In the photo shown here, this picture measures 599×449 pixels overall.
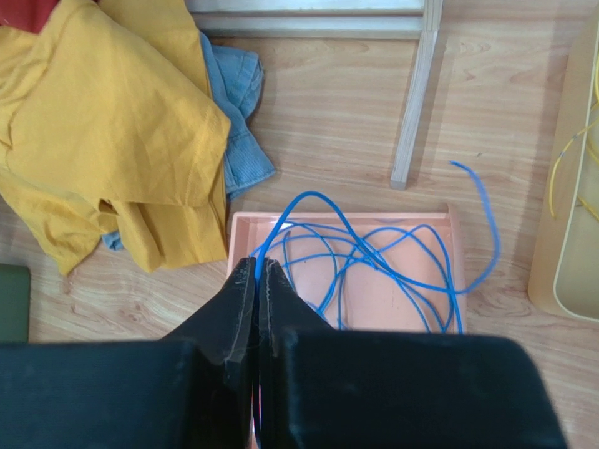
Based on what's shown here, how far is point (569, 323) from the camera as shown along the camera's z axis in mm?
288

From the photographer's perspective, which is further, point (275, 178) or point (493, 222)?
point (275, 178)

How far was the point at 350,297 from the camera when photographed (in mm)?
321

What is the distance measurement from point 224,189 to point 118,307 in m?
0.161

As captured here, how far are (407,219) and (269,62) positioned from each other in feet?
0.661

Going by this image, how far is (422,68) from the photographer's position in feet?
1.049

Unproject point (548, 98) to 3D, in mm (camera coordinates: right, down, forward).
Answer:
(184, -94, 318)

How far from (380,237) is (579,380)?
0.155 metres

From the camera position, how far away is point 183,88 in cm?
27.2

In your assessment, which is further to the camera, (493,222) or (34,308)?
(34,308)

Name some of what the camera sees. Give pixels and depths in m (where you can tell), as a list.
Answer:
- orange tray (349, 217): 0.308 m
- yellow tray (565, 262)
- blue cable (369, 257)

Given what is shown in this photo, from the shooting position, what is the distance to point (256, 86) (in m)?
0.346

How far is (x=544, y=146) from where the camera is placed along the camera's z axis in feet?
1.025

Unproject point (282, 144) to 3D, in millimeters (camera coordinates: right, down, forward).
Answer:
(-16, -72, 362)

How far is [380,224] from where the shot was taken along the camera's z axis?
1.051ft

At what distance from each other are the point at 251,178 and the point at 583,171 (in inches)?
9.48

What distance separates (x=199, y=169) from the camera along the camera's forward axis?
303mm

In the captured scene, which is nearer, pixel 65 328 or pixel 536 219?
pixel 536 219
